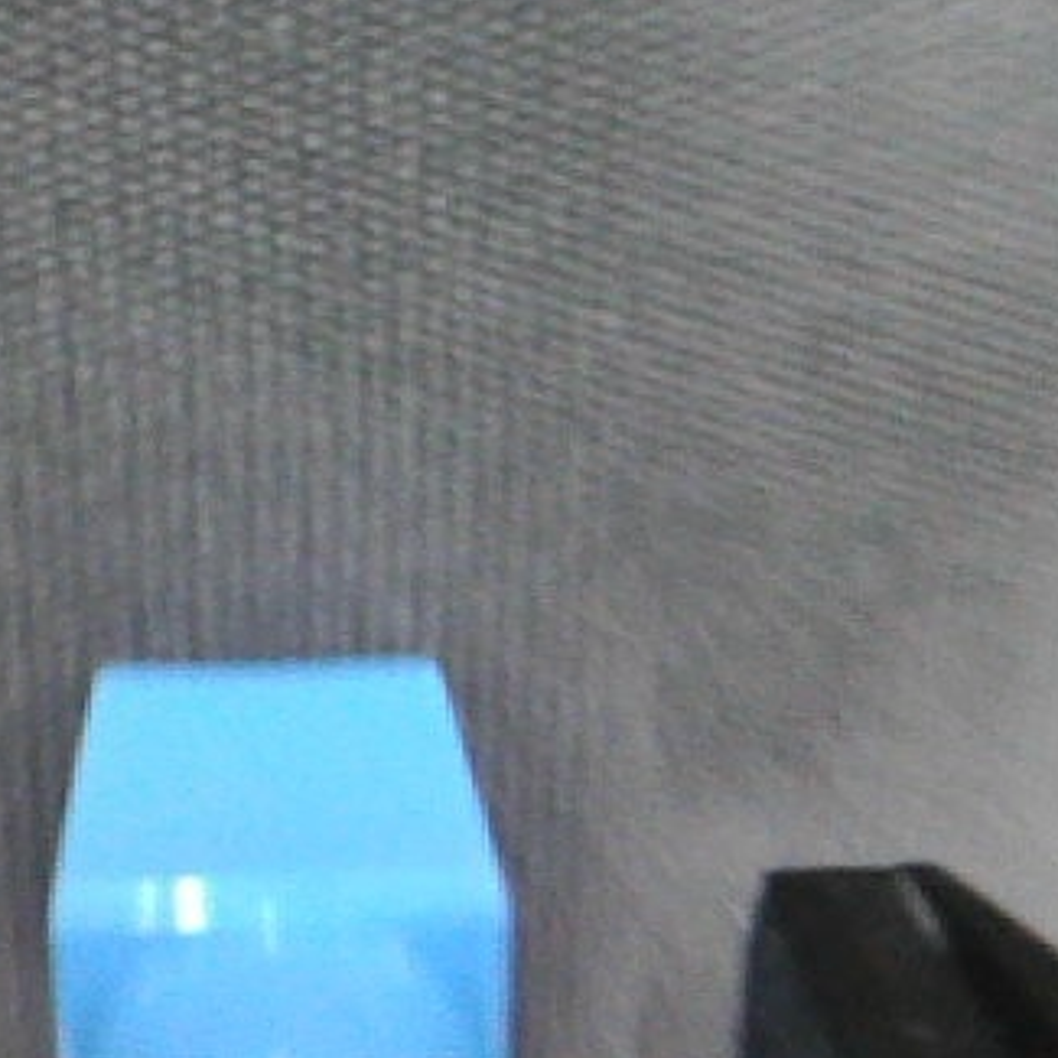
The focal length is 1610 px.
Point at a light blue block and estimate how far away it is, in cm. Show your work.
Pixel: (278, 906)
Endpoints: (58, 1031), (510, 1018)
Apparent size = sqrt((510 - 58)^2 + (1031 - 1018)^2) = 452 px
Actual size ≈ 3.0 cm
Distance = focal length * actual size / apparent size = 1610 * 3.0 / 452 = 10.7 cm
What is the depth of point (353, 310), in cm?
13.3
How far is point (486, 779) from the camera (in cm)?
14.7
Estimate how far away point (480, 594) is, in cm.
14.1
